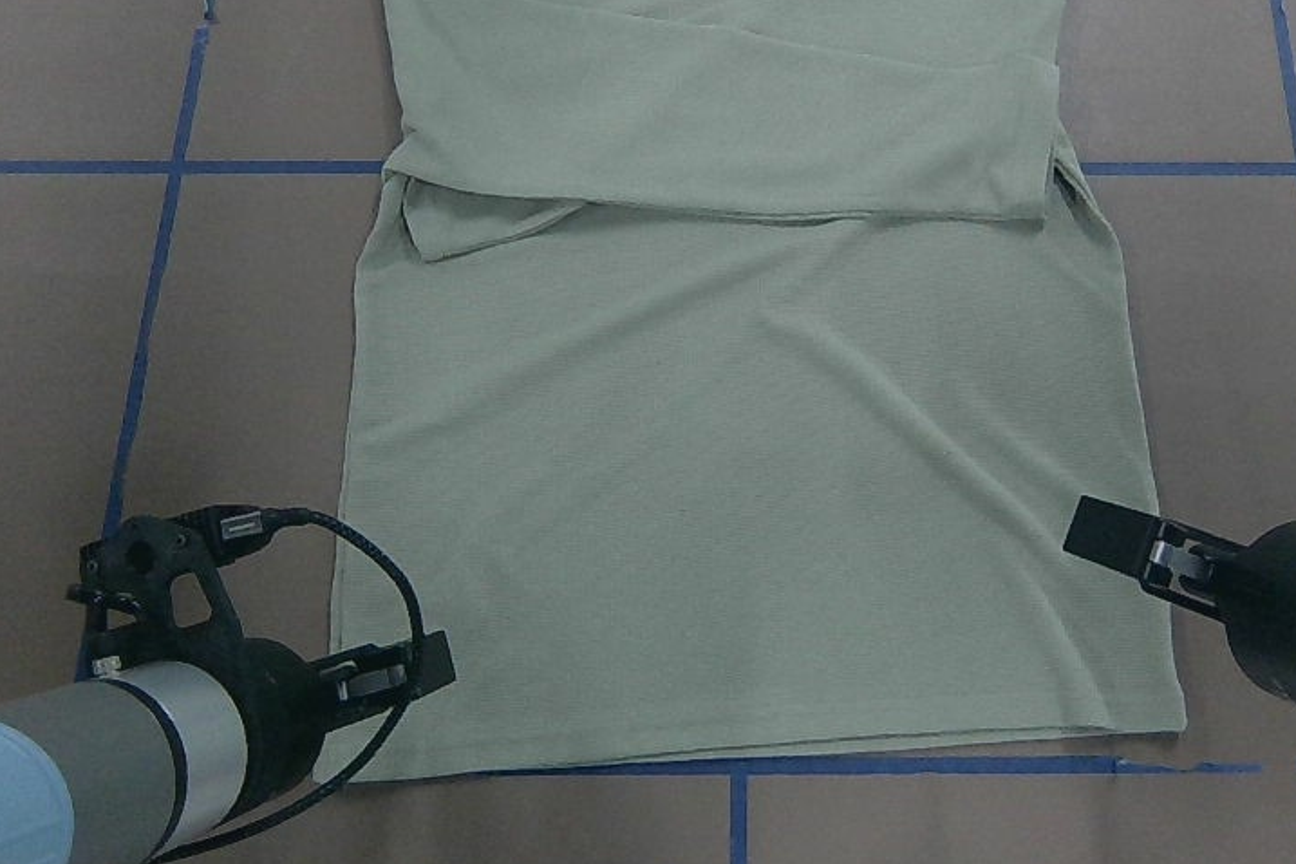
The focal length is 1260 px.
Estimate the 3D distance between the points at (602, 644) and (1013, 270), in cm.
37.0
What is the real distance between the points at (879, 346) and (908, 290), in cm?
4.5
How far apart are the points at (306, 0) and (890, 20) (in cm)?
43.5
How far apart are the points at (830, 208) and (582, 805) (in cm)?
41.4
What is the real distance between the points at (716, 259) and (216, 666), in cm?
42.2
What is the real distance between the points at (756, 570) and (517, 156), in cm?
32.8
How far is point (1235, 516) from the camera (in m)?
0.817
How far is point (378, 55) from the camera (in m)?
0.929
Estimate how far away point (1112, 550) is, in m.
0.548
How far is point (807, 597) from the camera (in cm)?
79.0
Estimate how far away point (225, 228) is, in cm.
87.8
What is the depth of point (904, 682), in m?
0.771
